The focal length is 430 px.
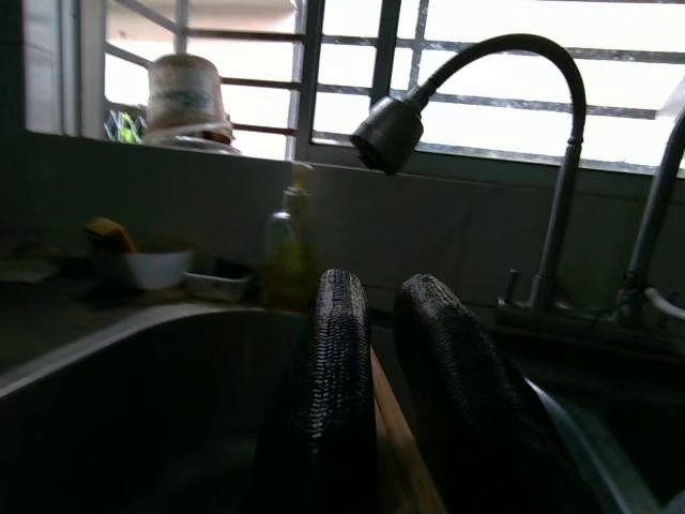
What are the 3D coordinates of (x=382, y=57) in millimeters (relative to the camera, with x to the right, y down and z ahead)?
(59, -279, 623)

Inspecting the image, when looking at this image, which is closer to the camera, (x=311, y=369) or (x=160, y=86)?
(x=311, y=369)

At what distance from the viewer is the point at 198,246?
644mm

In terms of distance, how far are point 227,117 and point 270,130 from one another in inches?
4.01

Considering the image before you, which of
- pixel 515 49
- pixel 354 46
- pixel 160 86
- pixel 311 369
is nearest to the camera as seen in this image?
pixel 311 369

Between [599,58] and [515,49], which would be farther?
[599,58]

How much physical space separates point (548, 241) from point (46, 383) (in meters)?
0.48

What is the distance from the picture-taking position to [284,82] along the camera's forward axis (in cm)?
98.6

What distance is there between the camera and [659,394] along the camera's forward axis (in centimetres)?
46.0

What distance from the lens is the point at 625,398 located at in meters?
0.45

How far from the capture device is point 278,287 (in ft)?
1.84

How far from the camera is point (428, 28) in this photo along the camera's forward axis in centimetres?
63.0

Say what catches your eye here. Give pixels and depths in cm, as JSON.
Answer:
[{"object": "sticks", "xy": [402, 451], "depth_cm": 7.4}]

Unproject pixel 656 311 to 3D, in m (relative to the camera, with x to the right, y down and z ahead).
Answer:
(0.319, 0.061, 0.437)

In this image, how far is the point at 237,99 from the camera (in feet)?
3.34

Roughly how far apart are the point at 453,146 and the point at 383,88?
0.13 meters

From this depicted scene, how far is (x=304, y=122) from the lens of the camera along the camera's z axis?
685 mm

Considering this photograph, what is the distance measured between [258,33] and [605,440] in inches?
39.13
